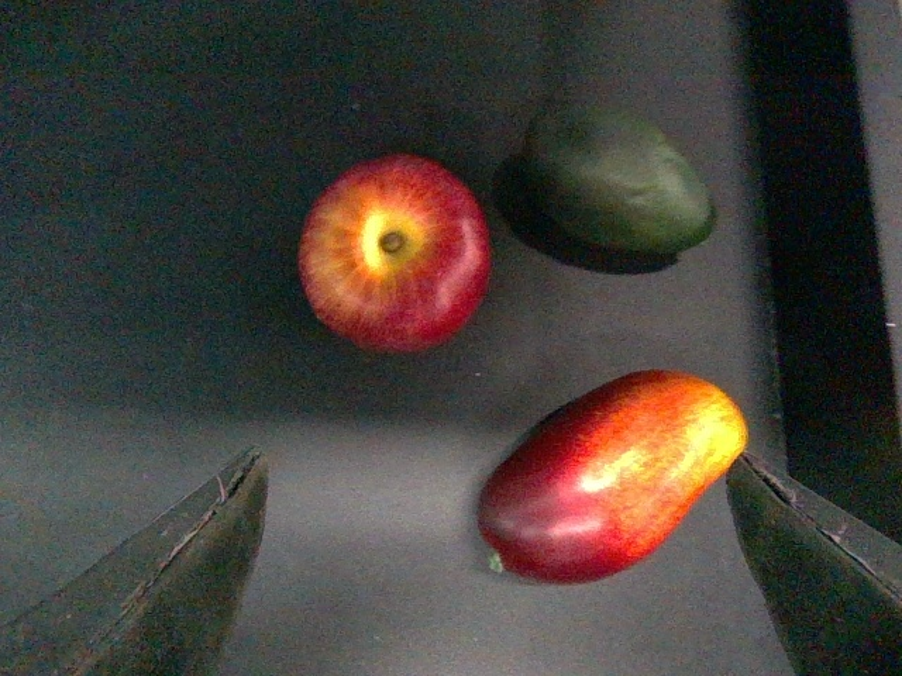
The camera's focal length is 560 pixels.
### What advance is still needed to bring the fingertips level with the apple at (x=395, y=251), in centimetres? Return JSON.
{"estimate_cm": 11.5}

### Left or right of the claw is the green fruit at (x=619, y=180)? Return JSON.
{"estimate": "right"}

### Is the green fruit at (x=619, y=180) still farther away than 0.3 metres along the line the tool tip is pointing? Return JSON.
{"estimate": false}

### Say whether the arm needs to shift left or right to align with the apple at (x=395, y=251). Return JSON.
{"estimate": "left"}

